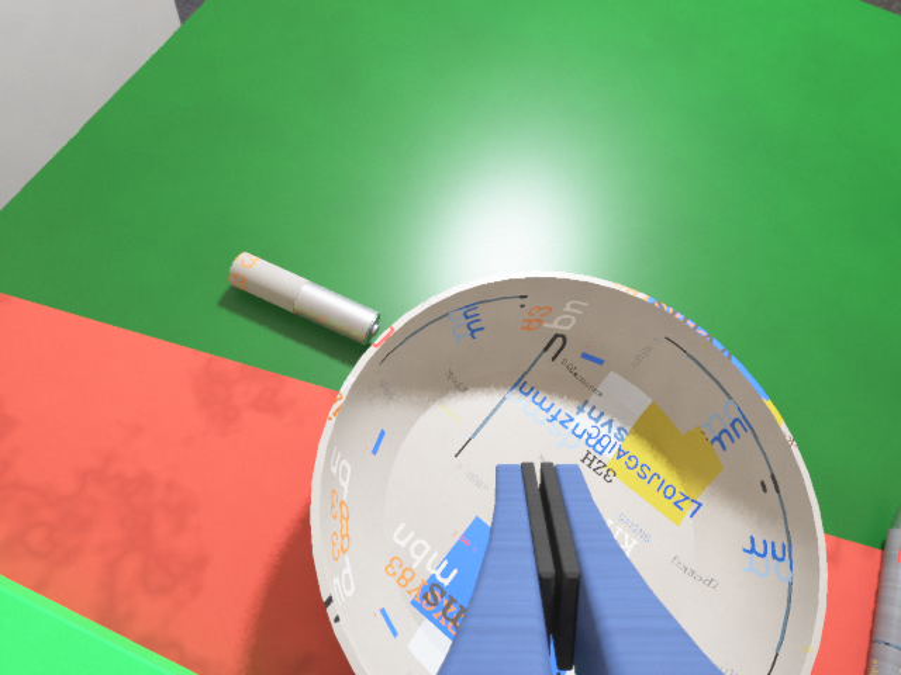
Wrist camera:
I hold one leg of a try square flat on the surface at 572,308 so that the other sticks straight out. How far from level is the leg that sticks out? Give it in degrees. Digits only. 19
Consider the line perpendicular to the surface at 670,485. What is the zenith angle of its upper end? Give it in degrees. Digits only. 0
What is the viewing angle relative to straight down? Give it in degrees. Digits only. 27
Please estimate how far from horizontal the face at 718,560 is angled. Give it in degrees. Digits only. 42
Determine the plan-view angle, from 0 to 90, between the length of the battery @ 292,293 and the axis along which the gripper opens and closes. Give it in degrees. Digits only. 23
